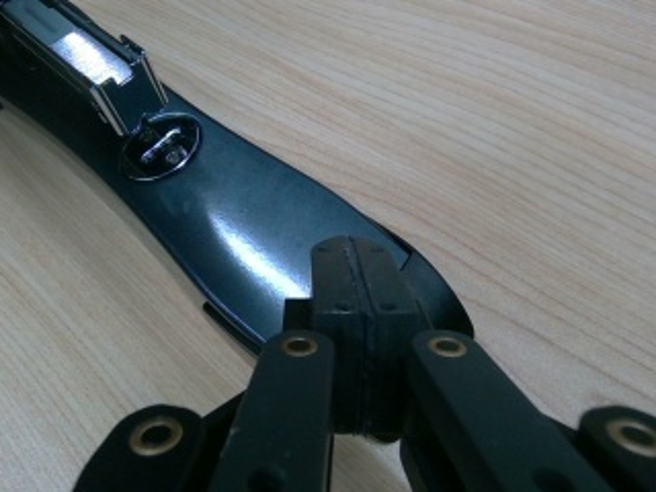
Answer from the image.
Measured from the camera, the farther of the spot at (579, 132) and the silver staple channel at (85, 56) is the spot at (579, 132).
As far as I can tell, the shiny metal anvil plate at (156, 144) is 13.8cm from the camera.
The big glossy black plastic stapler at (224, 220) lies at a distance from the shiny metal anvil plate at (156, 144) of about 3.6cm.
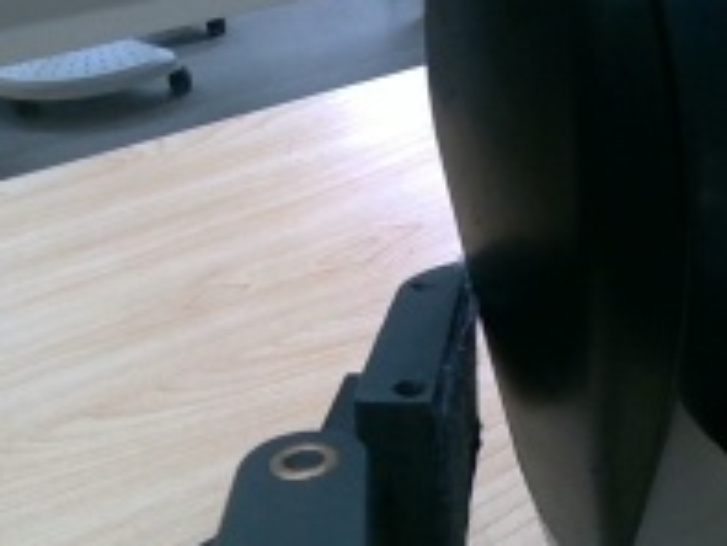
Measured from the camera, the farther of the spot at (223, 396) and the spot at (610, 260) is the spot at (223, 396).
As far as I can tell, the spot at (326, 1) is 234.4cm from the camera.
The spot at (223, 396) lies at a distance from the spot at (20, 407) of about 9.0cm.
